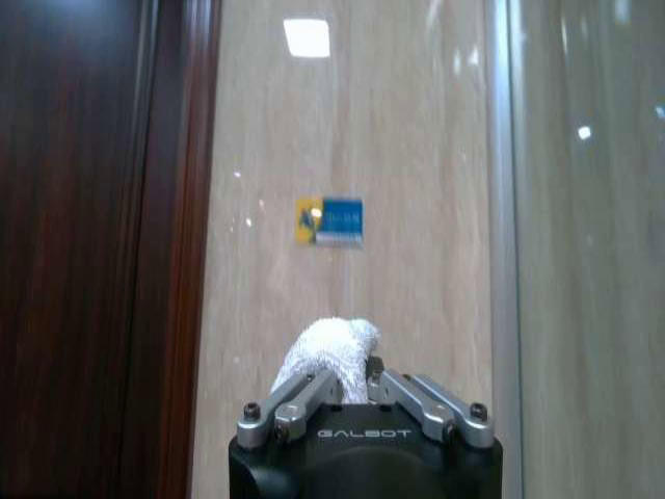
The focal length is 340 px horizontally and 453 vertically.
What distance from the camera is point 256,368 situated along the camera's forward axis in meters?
0.580

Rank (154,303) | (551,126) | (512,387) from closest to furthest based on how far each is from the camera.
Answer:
(512,387), (551,126), (154,303)

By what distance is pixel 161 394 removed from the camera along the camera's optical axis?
0.563 meters

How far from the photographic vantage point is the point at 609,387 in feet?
1.890

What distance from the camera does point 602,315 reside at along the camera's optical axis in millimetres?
590

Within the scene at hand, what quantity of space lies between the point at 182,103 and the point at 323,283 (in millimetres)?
357

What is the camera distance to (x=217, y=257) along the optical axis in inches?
23.72

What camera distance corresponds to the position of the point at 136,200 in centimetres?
71.7

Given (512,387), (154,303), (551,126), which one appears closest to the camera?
(512,387)

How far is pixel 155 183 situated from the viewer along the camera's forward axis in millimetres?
720

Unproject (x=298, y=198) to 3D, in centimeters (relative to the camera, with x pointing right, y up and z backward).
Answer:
(-6.9, 7.3, -61.4)

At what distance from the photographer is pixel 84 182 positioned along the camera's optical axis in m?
0.724

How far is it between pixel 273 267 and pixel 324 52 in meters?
0.320

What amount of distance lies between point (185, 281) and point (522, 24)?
0.688 meters

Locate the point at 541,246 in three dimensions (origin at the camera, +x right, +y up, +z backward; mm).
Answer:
(347, 6, -577)

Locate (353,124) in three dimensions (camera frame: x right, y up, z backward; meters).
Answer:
(0.031, 0.177, -0.630)

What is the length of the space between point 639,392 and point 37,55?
1295 mm

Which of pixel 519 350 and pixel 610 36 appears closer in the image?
pixel 519 350

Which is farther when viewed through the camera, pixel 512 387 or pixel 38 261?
pixel 38 261

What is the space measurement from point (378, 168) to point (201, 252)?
33.2cm

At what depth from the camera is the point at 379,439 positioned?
0.125 m

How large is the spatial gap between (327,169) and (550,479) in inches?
21.05
